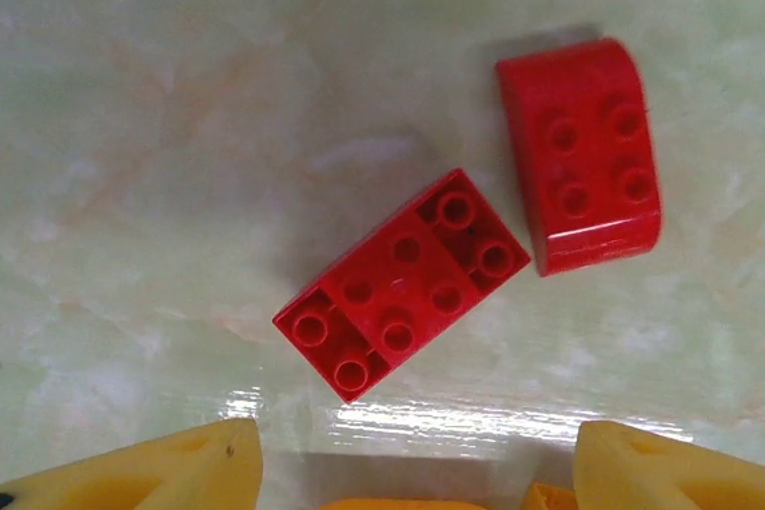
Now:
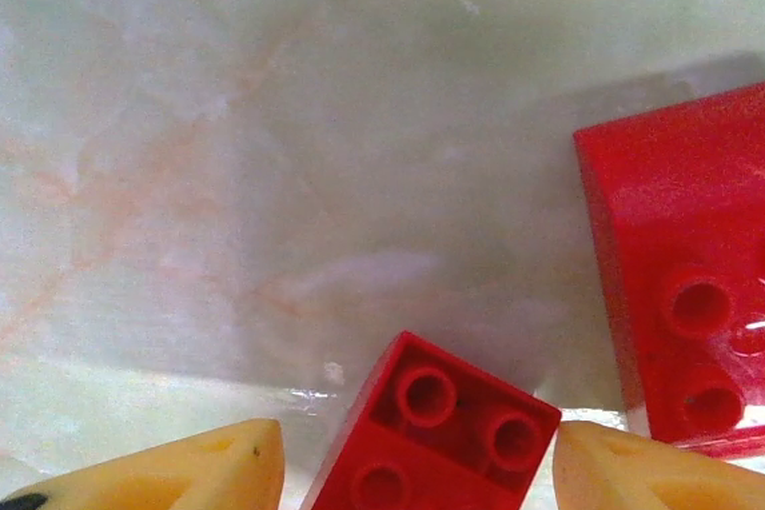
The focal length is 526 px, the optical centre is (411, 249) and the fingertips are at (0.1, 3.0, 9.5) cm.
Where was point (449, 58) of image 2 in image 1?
[422, 16]
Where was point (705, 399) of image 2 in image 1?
[573, 199]
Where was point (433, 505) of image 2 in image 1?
[432, 273]
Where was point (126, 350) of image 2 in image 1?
[190, 209]
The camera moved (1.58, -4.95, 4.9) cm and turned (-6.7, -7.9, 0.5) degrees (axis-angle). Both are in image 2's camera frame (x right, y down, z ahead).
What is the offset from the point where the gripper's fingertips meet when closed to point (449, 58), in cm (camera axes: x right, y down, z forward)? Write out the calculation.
Match in image 1: (422, 16)
Lens distortion: small
Corrected for the turn = (422, 16) rotated by (6.7, 7.9, -0.5) degrees = (496, -66)
Parallax in y = -66 - 58 = -124 px
Pixels from centre = -66 - 249 = -315 px
Depth = (focal length × move down - pixels from centre × move ahead) / parallax = (526 × (-4.95) - (-315) × 4.9) / (-124) = (-2603.7 - (-1543.5)) / (-124) = -1060.2 / (-124) = 8.6 cm
Right of the camera = (x - centre x) × depth / focal length = (449 - 411) × 8.6 / 526 = 0.6 cm
Down from the camera = (y - centre y) × depth / focal length = (58 - 249) × 8.6 / 526 = -3.1 cm
Offset = (right, down, depth) - fingertips = (0.6, -3.1, 8.6) - (0.1, 3.0, 9.5) = (0.5, -6.1, -0.9) cm
Would the fingertips close on that exact spot? no
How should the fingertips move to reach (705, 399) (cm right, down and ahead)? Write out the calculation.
Match in image 1: (573, 199)
Lens distortion: small
Corrected for the turn = (573, 199) rotated by (6.7, 7.9, -0.5) degrees = (660, 129)
Parallax in y = 129 - 399 = -270 px
Pixels from centre = 129 - 249 = -120 px
Depth = (focal length × move down - pixels from centre × move ahead) / parallax = (526 × (-4.95) - (-120) × 4.9) / (-270) = (-2603.7 - (-588)) / (-270) = -2015.7 / (-270) = 7.5 cm
Right of the camera = (x - centre x) × depth / focal length = (705 - 411) × 7.5 / 526 = 4.2 cm
Down from the camera = (y - centre y) × depth / focal length = (399 - 249) × 7.5 / 526 = 2.1 cm
Offset = (right, down, depth) - fingertips = (4.2, 2.1, 7.5) - (0.1, 3.0, 9.5) = (4.1, -0.9, -2.0) cm
Would the fingertips close on that exact spot? maybe
